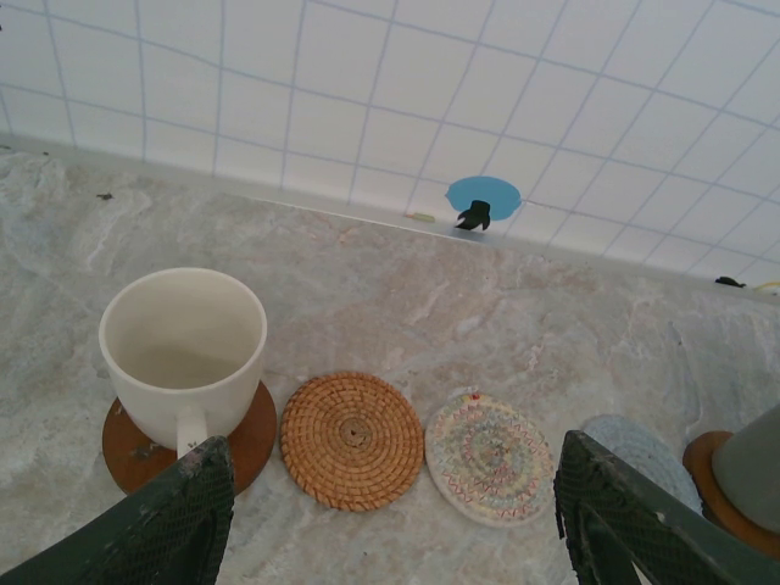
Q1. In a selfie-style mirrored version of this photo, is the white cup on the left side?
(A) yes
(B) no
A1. B

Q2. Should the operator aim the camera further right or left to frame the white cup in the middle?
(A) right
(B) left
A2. B

